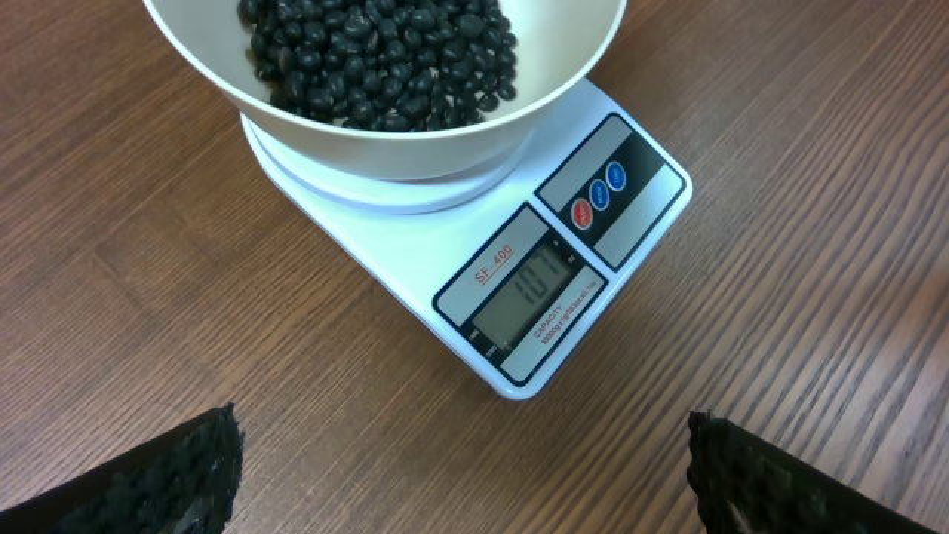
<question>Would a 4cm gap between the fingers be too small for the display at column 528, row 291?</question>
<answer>no</answer>
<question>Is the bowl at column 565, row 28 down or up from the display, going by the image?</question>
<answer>up</answer>
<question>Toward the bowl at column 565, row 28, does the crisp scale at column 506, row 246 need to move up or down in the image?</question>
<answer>up</answer>
